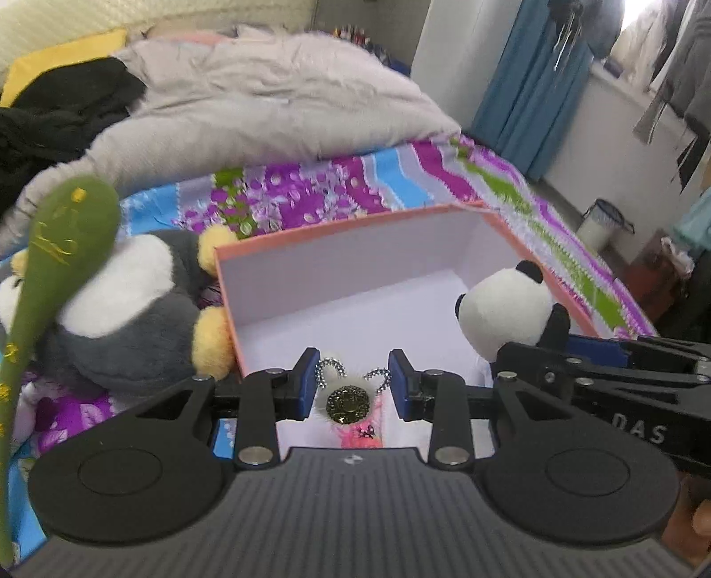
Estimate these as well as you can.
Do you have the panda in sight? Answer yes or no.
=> Yes
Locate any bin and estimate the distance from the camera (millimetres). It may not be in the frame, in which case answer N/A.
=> (602, 225), 1491 millimeters
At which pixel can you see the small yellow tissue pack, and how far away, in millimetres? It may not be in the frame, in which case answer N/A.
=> N/A
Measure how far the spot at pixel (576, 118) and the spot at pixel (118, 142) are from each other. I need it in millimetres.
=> Approximately 2278 millimeters
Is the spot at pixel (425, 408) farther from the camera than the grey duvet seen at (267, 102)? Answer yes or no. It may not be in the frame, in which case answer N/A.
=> No
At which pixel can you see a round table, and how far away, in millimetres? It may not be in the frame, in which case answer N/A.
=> N/A
